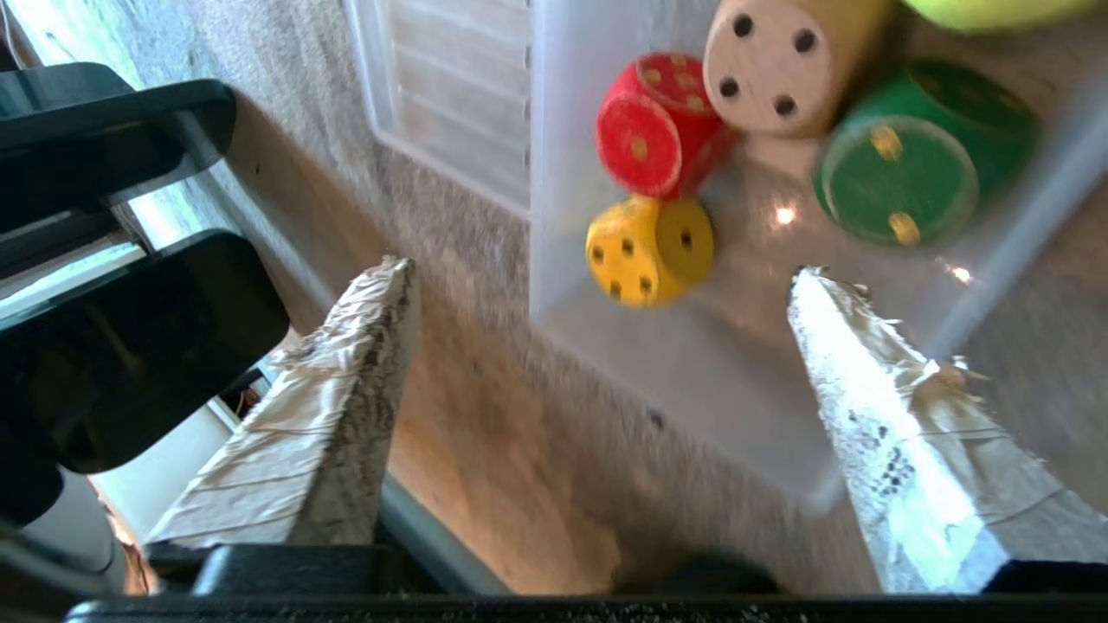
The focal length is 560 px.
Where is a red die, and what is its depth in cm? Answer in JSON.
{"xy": [663, 135], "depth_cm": 25.1}
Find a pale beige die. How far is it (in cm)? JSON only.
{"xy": [790, 48], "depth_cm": 20.1}
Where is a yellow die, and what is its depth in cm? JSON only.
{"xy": [647, 245], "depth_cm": 28.8}
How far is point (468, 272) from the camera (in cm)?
53.2
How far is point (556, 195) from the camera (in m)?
0.394
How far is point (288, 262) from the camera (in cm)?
89.7
